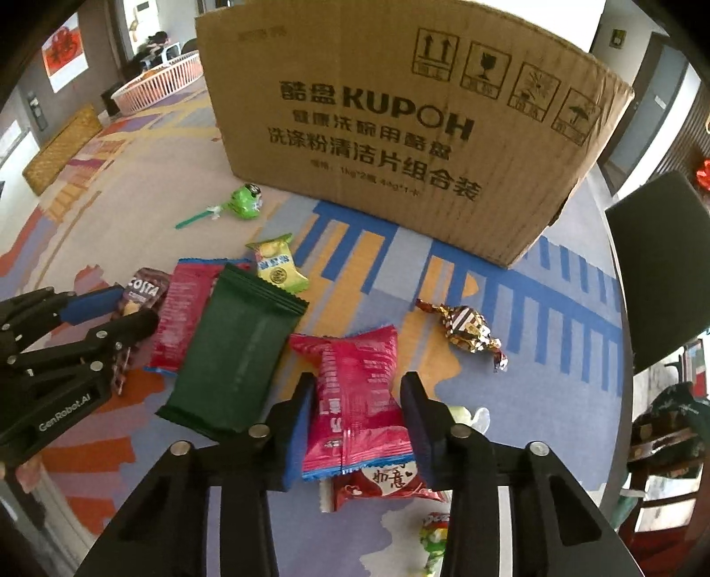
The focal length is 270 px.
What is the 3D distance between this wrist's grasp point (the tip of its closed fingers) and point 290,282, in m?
0.069

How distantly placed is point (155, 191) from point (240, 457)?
0.888ft

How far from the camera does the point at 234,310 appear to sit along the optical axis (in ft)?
0.432

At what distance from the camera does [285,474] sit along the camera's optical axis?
6.2cm

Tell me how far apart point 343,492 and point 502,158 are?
6.61 inches

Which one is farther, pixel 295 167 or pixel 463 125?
pixel 295 167

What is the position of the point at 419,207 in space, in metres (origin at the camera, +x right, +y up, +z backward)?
(0.037, 0.060, -0.158)

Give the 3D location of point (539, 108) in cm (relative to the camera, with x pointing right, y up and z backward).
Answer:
(7.4, 8.1, -7.2)

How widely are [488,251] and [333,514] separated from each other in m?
0.180

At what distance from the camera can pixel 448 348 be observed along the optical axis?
0.148m

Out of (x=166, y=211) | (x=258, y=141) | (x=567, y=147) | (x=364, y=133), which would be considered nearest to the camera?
(x=567, y=147)

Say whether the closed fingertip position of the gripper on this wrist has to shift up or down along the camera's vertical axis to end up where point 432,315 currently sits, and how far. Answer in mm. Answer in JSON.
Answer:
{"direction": "up", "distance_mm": 31}

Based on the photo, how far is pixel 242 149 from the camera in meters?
0.164

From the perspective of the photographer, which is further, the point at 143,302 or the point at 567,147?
the point at 143,302

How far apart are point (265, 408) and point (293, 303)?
5.8 centimetres

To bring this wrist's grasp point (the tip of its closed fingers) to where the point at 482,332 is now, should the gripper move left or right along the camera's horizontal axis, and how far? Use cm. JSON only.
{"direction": "right", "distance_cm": 6.4}

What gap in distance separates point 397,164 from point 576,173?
0.313 ft

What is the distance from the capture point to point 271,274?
0.491 feet

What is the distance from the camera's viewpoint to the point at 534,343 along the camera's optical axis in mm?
151

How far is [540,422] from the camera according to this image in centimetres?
12.9

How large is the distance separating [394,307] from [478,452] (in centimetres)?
10.3

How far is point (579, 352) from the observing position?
0.487 feet

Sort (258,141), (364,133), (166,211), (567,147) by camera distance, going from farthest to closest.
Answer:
(166,211) > (258,141) > (364,133) > (567,147)

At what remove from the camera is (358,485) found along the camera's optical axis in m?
0.099

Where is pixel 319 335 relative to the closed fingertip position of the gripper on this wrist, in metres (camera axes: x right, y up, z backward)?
(-0.023, 0.020, -0.019)

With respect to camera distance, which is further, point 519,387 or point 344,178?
point 344,178

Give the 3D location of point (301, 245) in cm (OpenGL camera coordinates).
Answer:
(-3.8, 3.9, -17.4)
